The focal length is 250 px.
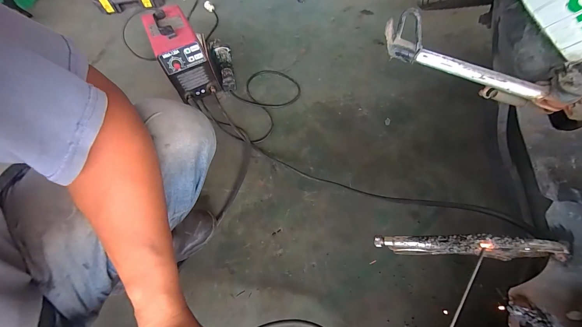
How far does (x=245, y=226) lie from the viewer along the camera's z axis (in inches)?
25.43

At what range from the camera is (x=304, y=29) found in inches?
42.35

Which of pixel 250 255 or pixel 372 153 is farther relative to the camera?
pixel 372 153

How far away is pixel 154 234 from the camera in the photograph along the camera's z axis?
235 millimetres

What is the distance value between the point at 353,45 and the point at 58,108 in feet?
3.375

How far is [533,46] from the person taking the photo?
16.24 inches

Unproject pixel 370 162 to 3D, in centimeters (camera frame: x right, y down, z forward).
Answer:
(23.0, -0.2, 72.5)

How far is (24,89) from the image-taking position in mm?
170

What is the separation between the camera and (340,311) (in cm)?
53.8

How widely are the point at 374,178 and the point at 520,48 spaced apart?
0.399 metres

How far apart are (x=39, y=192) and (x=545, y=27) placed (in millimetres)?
770

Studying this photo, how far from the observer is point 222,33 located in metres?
1.110

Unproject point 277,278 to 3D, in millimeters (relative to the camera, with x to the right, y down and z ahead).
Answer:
(-30, 266, 579)

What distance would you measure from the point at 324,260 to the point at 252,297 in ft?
0.600

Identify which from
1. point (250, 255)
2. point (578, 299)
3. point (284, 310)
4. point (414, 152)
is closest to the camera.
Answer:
point (578, 299)

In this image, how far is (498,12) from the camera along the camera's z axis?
20.88 inches

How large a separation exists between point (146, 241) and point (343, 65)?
0.920 meters

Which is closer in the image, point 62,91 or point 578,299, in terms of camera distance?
point 62,91

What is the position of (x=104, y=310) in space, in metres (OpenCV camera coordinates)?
(-0.424, 0.336, 0.571)

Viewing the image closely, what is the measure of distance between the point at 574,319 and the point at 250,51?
1107mm

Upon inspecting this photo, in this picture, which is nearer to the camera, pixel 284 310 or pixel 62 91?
pixel 62 91

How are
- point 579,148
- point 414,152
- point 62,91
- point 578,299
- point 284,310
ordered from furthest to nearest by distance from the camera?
point 414,152
point 284,310
point 579,148
point 578,299
point 62,91

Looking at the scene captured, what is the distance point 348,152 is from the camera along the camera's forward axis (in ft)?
2.417
